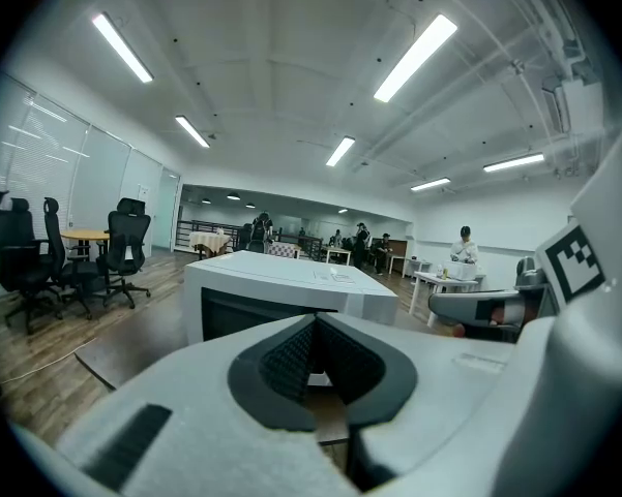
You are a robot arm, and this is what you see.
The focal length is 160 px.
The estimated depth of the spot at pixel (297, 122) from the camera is 9.7 ft.
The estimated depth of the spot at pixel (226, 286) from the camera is 0.9 ft.
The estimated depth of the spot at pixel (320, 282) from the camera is 1.0 ft.
